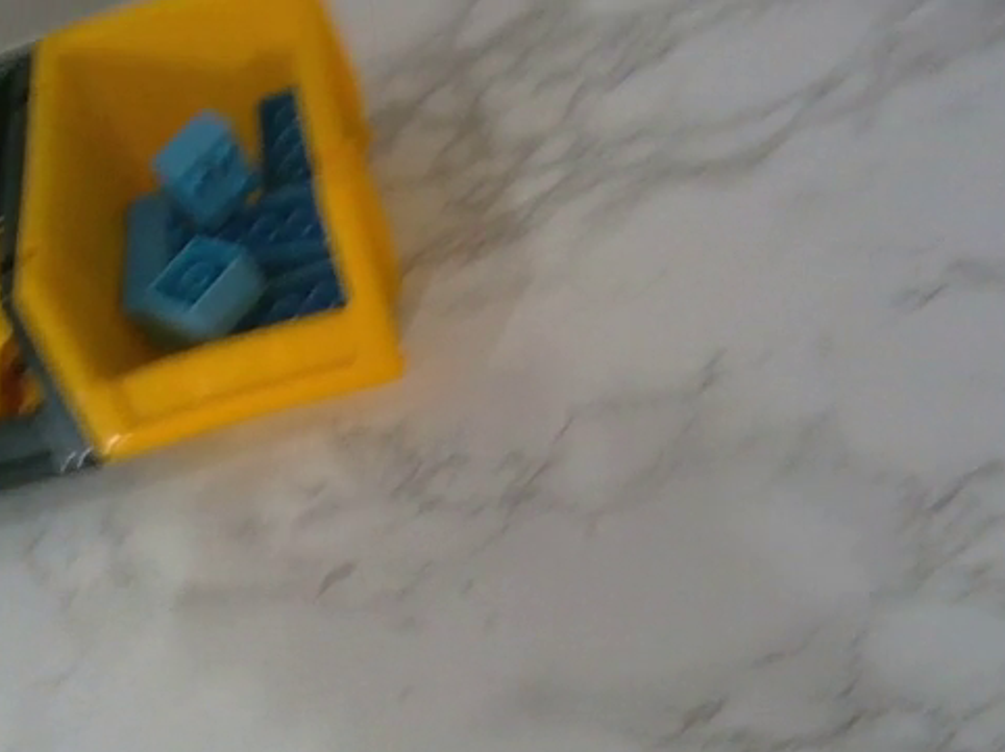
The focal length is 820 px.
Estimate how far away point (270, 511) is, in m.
0.314
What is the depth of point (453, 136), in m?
0.369
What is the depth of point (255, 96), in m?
0.370
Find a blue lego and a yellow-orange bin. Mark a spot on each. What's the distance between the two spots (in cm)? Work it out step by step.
Blue lego: at (207, 178), depth ≈ 32.7 cm
Yellow-orange bin: at (124, 76), depth ≈ 35.1 cm
Difference in the image plane ≈ 6.9 cm
Depth difference = 35.1 - 32.7 = 2.4 cm
Straight-line distance = sqrt(difference in the image plane^2 + depth difference^2) = sqrt(6.9^2 + 2.4^2) = 7.3 cm
